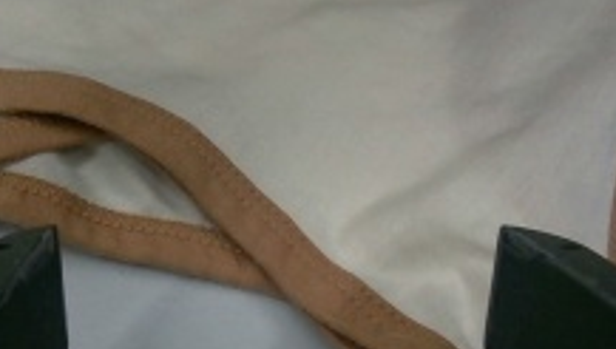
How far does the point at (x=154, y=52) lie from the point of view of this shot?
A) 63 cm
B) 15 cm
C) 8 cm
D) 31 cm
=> B) 15 cm
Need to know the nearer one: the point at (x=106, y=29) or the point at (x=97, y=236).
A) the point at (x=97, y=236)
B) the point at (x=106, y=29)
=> A) the point at (x=97, y=236)
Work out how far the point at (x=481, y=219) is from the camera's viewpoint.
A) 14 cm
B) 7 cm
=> A) 14 cm
